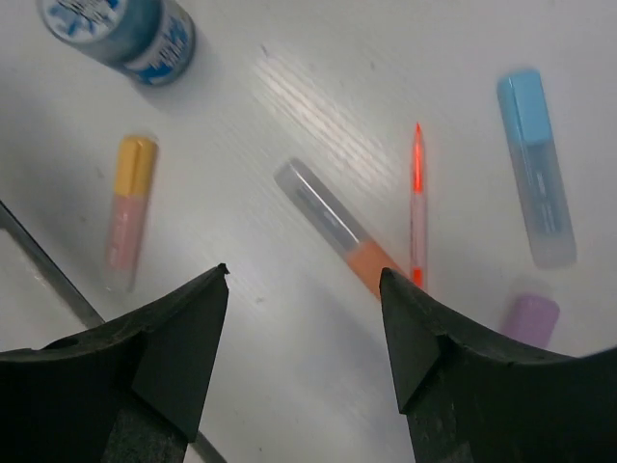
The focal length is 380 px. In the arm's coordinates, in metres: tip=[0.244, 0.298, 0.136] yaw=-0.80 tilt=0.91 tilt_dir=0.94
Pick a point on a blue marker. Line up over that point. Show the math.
Blue marker: pixel (519, 89)
Going straight down, the gripper lands at: (342, 262)
Gap right in the picture ≈ 0.105 m
Gap up in the picture ≈ 0.104 m
Picture right, in the arm's axes = (cos(yaw), sin(yaw)) = (cos(-0.80), sin(-0.80)) = (0.697, -0.717)
Picture up, in the arm's axes = (-sin(yaw), cos(yaw)) = (0.717, 0.697)
Move = gap right · picture right + gap up · picture up = 0.105 · (0.697, -0.717) + 0.104 · (0.717, 0.697) = (0.148, -0.003) m
Target = tip + move = (0.244, 0.298) + (0.148, -0.003) = (0.392, 0.295) m
Length of the move = √(0.148² + (-0.003)²) = 0.148 m
Lined up already (within 0.02 m)? 0.148 ≥ 0.02, so no
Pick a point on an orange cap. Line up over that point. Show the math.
Orange cap: pixel (138, 149)
Going straight down, the gripper lands at: (342, 262)
Gap right in the picture ≈ -0.150 m
Gap up in the picture ≈ 0.078 m
Picture right, in the arm's axes = (cos(yaw), sin(yaw)) = (cos(-0.80), sin(-0.80)) = (0.697, -0.717)
Picture up, in the arm's axes = (-sin(yaw), cos(yaw)) = (0.717, 0.697)
Move = gap right · picture right + gap up · picture up = -0.150 · (0.697, -0.717) + 0.078 · (0.717, 0.697) = (-0.049, 0.162) m
Target = tip + move = (0.244, 0.298) + (-0.049, 0.162) = (0.195, 0.460) m
Length of the move = √((-0.049)² + 0.162²) = 0.169 m
Lined up already (within 0.02 m)? 0.169 ≥ 0.02, so no
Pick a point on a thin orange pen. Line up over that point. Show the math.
Thin orange pen: pixel (418, 198)
Going straight down, the gripper lands at: (342, 262)
Gap right in the picture ≈ 0.048 m
Gap up in the picture ≈ 0.042 m
Picture right, in the arm's axes = (cos(yaw), sin(yaw)) = (cos(-0.80), sin(-0.80)) = (0.697, -0.717)
Picture up, in the arm's axes = (-sin(yaw), cos(yaw)) = (0.717, 0.697)
Move = gap right · picture right + gap up · picture up = 0.048 · (0.697, -0.717) + 0.042 · (0.717, 0.697) = (0.064, -0.005) m
Target = tip + move = (0.244, 0.298) + (0.064, -0.005) = (0.308, 0.293) m
Length of the move = √(0.064² + (-0.005)²) = 0.064 m
Lined up already (within 0.02 m)? 0.064 ≥ 0.02, so no
